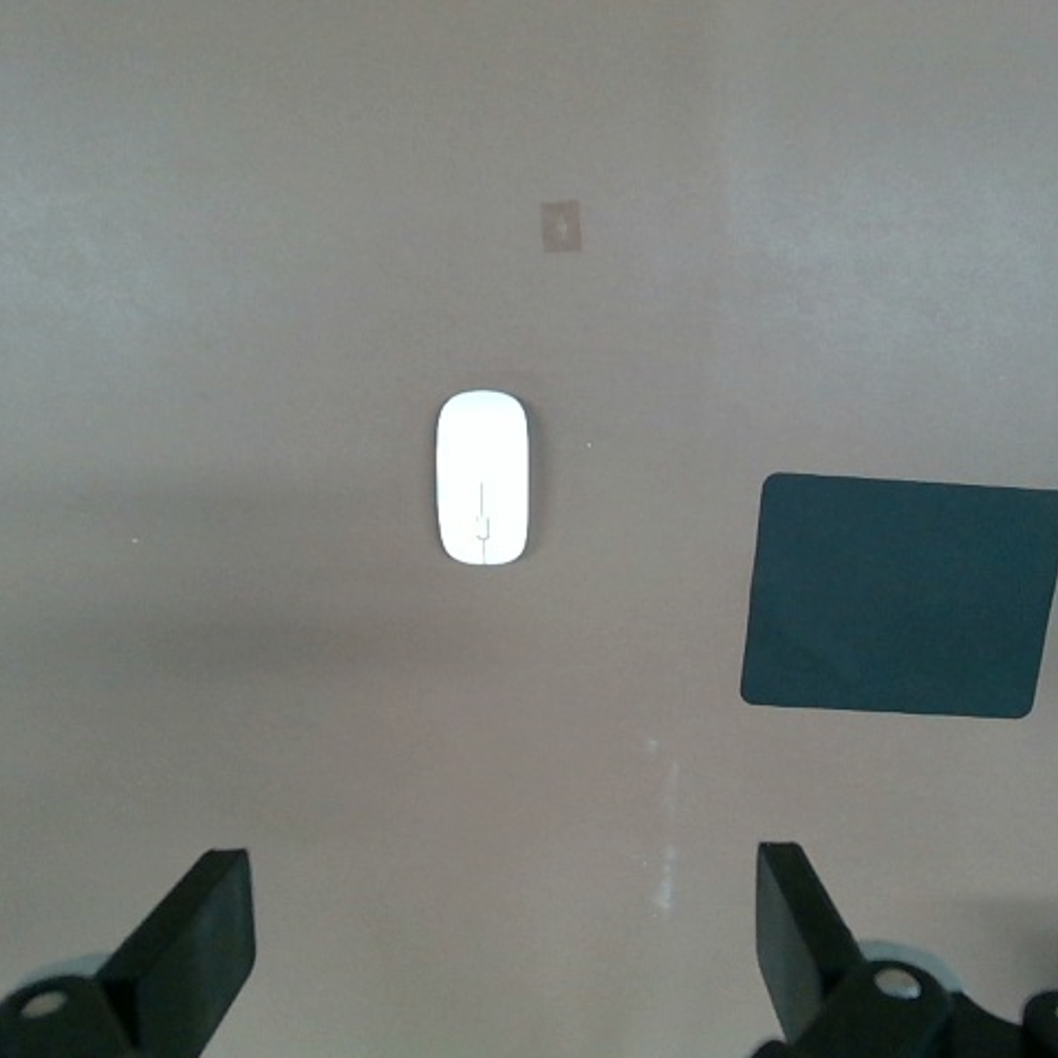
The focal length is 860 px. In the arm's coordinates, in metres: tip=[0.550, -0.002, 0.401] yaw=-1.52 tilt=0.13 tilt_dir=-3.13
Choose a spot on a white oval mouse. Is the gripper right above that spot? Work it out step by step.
White oval mouse: at (483, 450)
Spot straight below the gripper: (549, 498)
Error right in the picture ≈ -0.041 m
Error up in the picture ≈ 0.035 m
Picture right, in the arm's axes = (cos(yaw), sin(yaw)) = (cos(-1.52), sin(-1.52)) = (0.051, -0.999)
Picture up, in the arm's axes = (-sin(yaw), cos(yaw)) = (0.999, 0.051)
Move = error right * picture right + error up * picture up = -0.041 * (0.051, -0.999) + 0.035 * (0.999, 0.051) = (0.033, 0.043) m
New position = tip + move = (0.550, -0.002) + (0.033, 0.043) = (0.583, 0.041) m
Length of the move = sqrt(0.033^2 + 0.043^2) = 0.054 m
Lined up (within 0.02 m)? 0.054 >= 0.02, so no
